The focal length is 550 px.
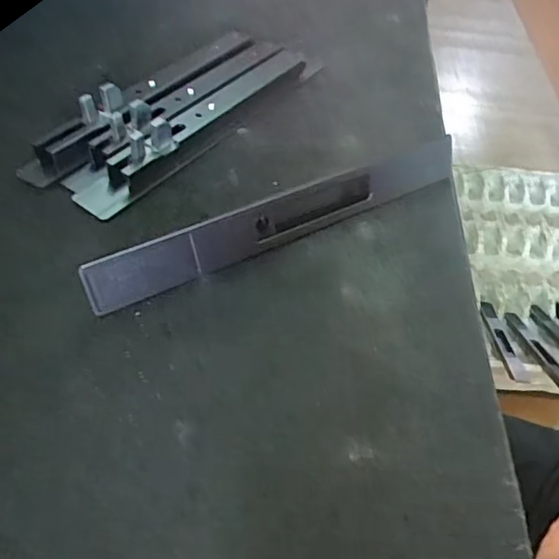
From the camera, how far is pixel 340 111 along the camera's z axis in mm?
377

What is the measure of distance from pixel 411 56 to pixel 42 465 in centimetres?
37.0

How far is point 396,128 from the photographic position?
1.193 ft

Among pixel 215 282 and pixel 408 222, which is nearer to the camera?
pixel 215 282

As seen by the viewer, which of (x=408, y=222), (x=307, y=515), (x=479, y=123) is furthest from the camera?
(x=479, y=123)

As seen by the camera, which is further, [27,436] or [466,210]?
[466,210]

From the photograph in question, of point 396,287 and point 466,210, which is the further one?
point 466,210

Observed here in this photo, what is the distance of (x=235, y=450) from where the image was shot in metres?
0.22

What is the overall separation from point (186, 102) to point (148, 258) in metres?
0.14

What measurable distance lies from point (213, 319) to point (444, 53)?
1964mm

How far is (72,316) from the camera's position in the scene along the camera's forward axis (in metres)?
0.25

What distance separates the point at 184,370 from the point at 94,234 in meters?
0.10

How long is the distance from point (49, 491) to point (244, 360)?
0.300 feet

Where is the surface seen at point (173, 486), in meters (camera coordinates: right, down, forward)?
(-0.040, 0.078, 0.209)

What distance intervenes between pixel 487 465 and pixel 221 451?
106 millimetres

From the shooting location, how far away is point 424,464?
0.22 meters

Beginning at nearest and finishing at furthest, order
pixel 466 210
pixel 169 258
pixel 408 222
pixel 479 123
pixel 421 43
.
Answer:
1. pixel 169 258
2. pixel 408 222
3. pixel 421 43
4. pixel 466 210
5. pixel 479 123

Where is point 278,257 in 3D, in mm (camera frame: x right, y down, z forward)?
(-1, -11, 286)

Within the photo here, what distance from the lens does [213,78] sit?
36.0 centimetres

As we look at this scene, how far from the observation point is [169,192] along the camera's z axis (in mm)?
313

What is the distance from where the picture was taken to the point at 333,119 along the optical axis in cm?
36.8

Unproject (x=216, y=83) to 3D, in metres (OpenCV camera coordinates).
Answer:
(-0.041, -0.128, 0.360)

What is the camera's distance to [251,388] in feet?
0.78
